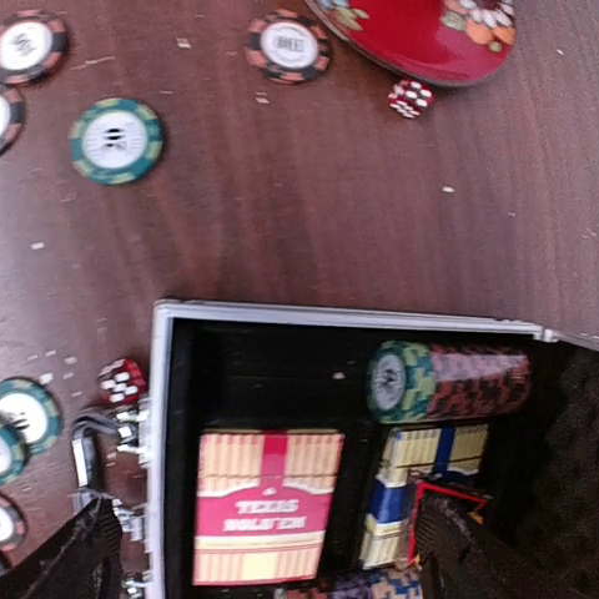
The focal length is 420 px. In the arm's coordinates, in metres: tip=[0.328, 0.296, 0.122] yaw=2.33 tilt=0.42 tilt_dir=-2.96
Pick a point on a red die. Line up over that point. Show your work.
Red die: at (411, 96)
Going straight down, the gripper lands at: (219, 408)
Gap right in the image ~ 0.098 m
Gap up in the image ~ 0.148 m
Image right, in the arm's axes = (cos(yaw), sin(yaw)) = (cos(2.33), sin(2.33)) = (-0.688, 0.725)
Image up, in the arm's axes = (-sin(yaw), cos(yaw)) = (-0.725, -0.688)
Move = gap right * image right + gap up * image up = 0.098 * (-0.688, 0.725) + 0.148 * (-0.725, -0.688) = (-0.175, -0.031) m
New position = tip + move = (0.328, 0.296) + (-0.175, -0.031) = (0.153, 0.265) m
Distance to move = sqrt((-0.175)**2 + (-0.031)**2) = 0.178 m
Already lined up (within 0.02 m)? 0.178 >= 0.02, so no
